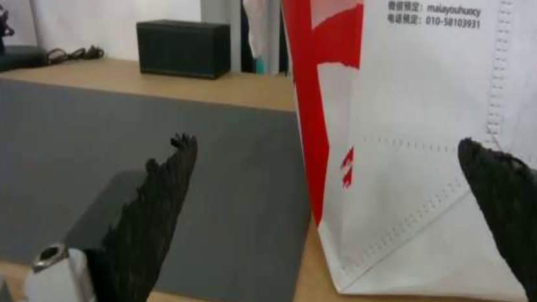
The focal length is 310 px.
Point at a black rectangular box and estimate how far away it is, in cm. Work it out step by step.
Pixel: (179, 48)
Edge pixels: (138, 45), (230, 52)
Span in pixels = √((230 - 138)² + (52 - 45)²) = 92 px
Real span ≈ 22.5 cm
Distance = focal length × real span / span in pixels = 310 × 22.5 / 92 = 75.8 cm
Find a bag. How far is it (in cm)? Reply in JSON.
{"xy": [440, 30], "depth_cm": 19.8}
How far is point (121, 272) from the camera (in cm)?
7.6
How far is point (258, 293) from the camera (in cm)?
24.9
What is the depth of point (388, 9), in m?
0.200
